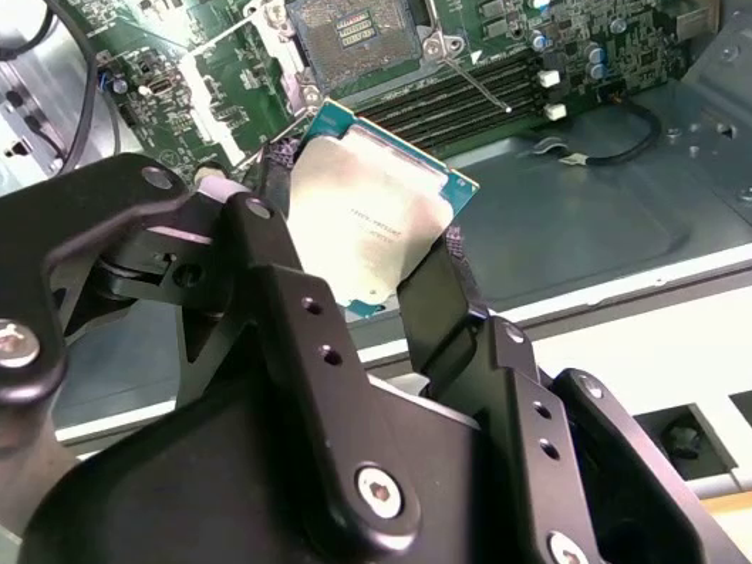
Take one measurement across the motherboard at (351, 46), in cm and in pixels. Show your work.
Actual size: about 31.6 cm
Endpoints: (94, 46), (683, 46)
Apparent size = 683 - 94 = 589 px
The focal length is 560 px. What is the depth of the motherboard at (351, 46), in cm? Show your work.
Depth = focal length * actual size / apparent size = 560 * 31.6 / 589 = 30.0 cm
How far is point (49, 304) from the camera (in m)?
0.073
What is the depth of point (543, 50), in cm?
29.8
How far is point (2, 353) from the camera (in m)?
0.064
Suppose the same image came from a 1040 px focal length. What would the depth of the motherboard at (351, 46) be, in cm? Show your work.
Depth = focal length * actual size / apparent size = 1040 * 31.6 / 589 = 55.8 cm
